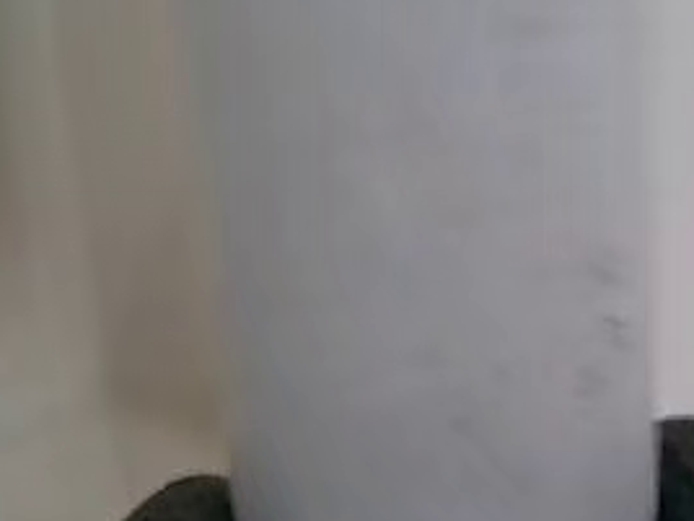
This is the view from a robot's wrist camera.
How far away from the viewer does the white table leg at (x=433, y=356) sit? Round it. Approx. 7 centimetres.
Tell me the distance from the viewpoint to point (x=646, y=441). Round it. Approx. 8 centimetres.
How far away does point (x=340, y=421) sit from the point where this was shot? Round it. Approx. 7 centimetres.
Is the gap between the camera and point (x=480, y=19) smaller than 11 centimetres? Yes.
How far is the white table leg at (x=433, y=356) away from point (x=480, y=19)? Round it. Approx. 2 centimetres.
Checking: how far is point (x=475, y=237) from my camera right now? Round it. Approx. 7 centimetres.
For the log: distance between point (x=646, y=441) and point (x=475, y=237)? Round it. Approx. 2 centimetres.
